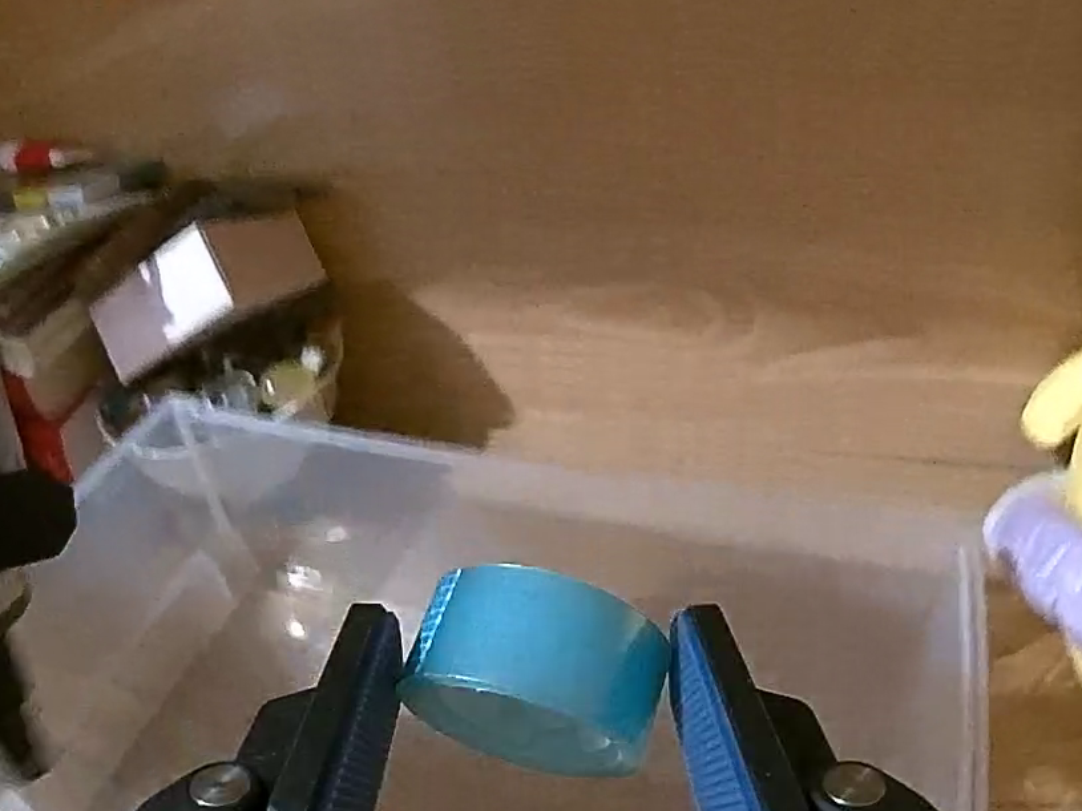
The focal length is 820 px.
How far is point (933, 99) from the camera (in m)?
0.237
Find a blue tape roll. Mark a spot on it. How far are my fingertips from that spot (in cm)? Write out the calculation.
Where the fingertips would meet: pixel (533, 655), depth ≈ 12.9 cm
Blue tape roll: pixel (539, 670), depth ≈ 10.6 cm
Ahead = object depth - fingertip depth = 10.6 - 12.9 = -2.3 cm
Right of the fingertips ≈ 0.0 cm
Down from the fingertips ≈ -0.4 cm
Distance = sqrt(ahead^2 + right^2 + down^2) = sqrt((-2.3)^2 + 0.0^2 + (-0.4)^2) = 2.3 cm
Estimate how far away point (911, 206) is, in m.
0.262
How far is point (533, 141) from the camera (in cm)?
29.2
